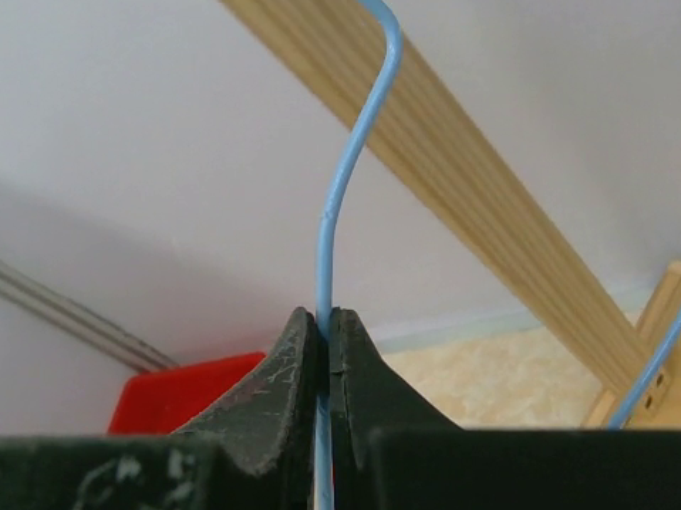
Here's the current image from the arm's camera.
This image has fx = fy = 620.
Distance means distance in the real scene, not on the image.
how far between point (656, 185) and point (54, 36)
approx. 527 mm
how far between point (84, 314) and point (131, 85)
approx. 471 mm
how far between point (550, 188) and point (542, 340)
approx. 184 mm
